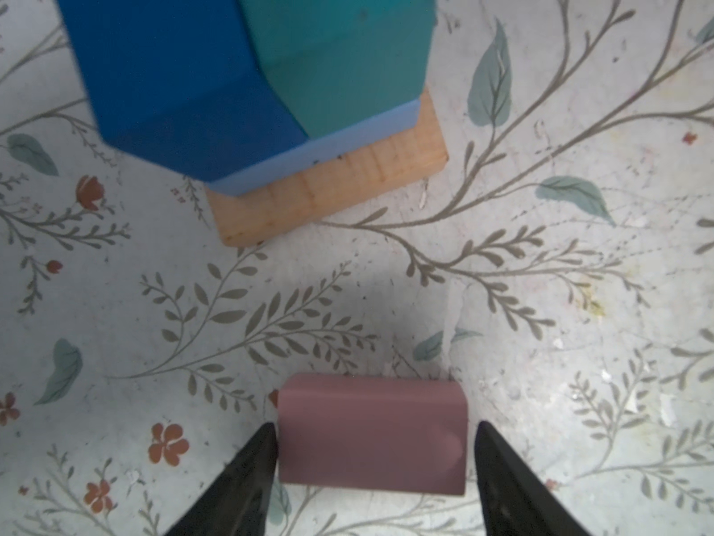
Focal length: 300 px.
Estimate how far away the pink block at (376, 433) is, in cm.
8.9
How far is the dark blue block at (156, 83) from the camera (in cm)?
5.0
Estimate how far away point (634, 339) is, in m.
0.10
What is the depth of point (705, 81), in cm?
9.7
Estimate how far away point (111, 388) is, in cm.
11.6
